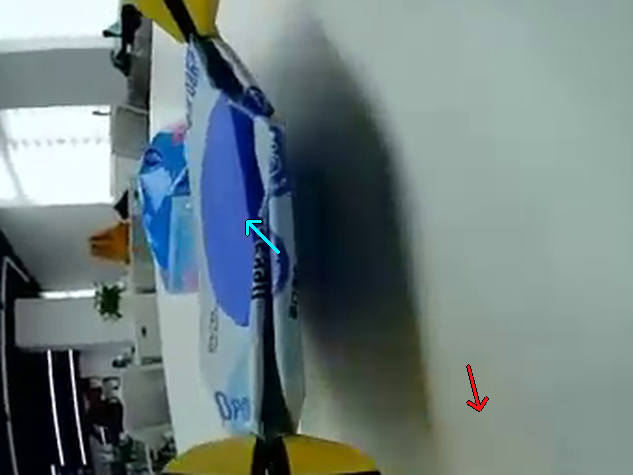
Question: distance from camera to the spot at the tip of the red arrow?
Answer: Roughly 101mm.

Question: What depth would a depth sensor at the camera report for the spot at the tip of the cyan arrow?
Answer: Roughly 145mm.

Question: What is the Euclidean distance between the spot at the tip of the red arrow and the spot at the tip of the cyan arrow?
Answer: Roughly 104mm.

